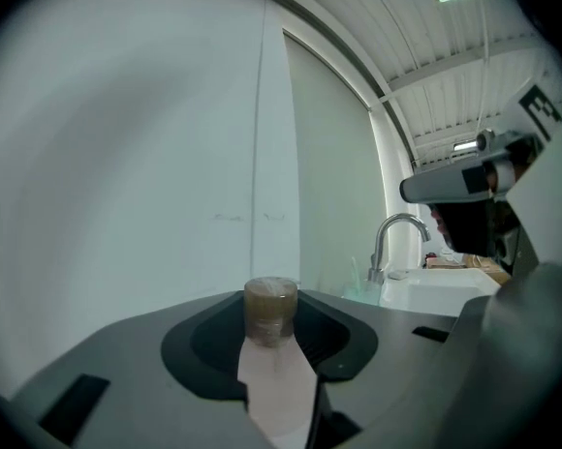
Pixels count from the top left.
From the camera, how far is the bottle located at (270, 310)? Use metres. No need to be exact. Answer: 0.08 metres
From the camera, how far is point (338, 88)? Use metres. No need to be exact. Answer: 0.98 metres
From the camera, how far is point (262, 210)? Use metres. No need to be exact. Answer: 0.22 metres
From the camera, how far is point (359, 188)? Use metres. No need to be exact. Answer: 0.93 metres
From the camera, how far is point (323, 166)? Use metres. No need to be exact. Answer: 0.66 metres
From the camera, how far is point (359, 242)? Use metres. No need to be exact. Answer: 0.88 metres
